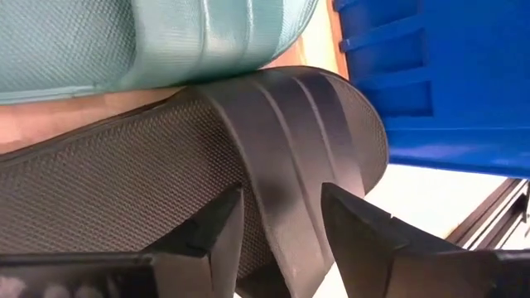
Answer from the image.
- sideways and up-down end effector shift to the ribbed strap located at (285, 157): Left: 0.1 centimeters and up: 1.2 centimeters
- end effector approach offset of the ribbed strap located at (285, 157): 1.0 centimeters
